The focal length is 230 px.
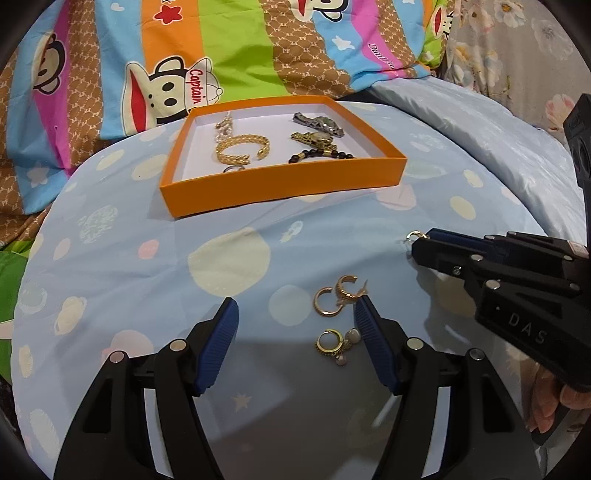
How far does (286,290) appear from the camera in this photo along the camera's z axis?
0.133 metres

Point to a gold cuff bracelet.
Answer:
(242, 150)

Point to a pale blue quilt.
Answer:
[480,129]

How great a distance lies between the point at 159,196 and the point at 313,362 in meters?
0.191

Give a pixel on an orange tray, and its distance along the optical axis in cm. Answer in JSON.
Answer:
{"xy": [281, 185], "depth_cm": 17.0}

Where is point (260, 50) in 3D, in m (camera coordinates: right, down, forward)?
(-0.076, -0.410, 0.362)

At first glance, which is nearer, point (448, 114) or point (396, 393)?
point (396, 393)

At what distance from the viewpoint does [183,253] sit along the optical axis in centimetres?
14.7

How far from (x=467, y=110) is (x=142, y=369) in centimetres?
71.8

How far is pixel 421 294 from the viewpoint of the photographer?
0.129 m

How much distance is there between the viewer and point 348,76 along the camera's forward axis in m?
0.393

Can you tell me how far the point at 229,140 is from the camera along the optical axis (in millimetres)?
241

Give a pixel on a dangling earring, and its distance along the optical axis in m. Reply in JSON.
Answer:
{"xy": [334, 345], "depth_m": 0.112}

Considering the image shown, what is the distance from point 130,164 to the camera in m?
0.229

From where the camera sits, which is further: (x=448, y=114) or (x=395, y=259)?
(x=448, y=114)

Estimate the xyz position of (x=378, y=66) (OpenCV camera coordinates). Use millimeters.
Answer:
(218, -452, 437)

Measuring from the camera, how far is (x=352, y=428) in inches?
3.22

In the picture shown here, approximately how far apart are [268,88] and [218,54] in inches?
5.53

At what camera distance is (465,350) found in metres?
0.102

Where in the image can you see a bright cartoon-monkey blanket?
(185, 55)

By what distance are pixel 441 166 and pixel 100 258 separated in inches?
15.08

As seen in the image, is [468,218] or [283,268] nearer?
[283,268]
